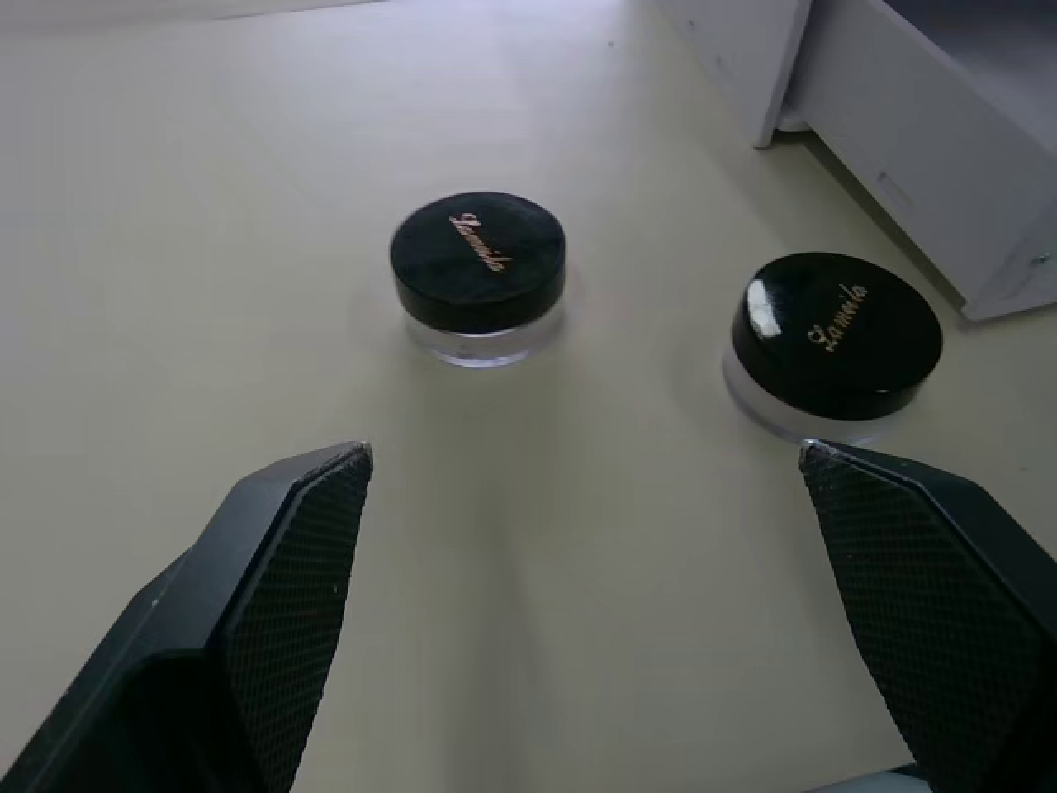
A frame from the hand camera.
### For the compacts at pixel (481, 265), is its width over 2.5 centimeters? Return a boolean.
True

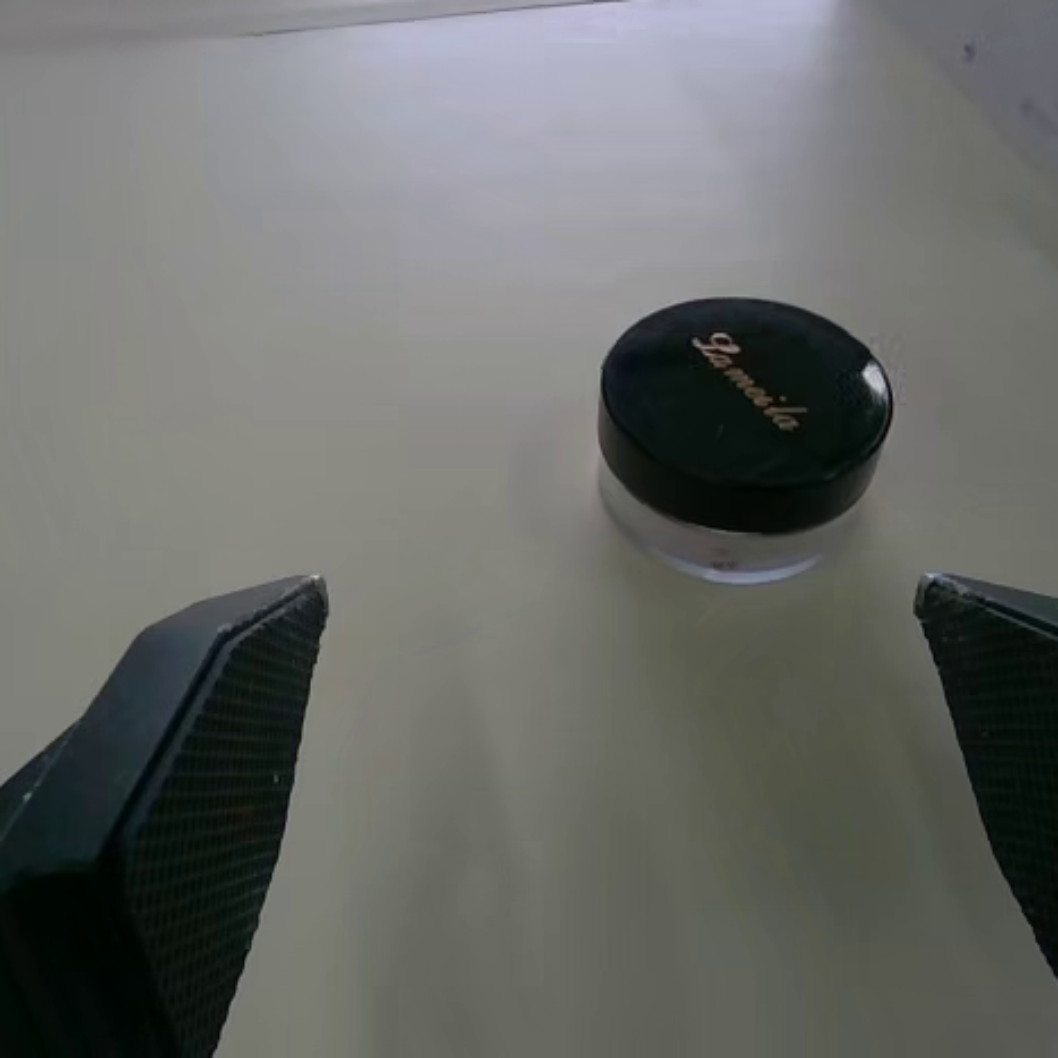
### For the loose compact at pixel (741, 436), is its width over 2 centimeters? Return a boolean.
True

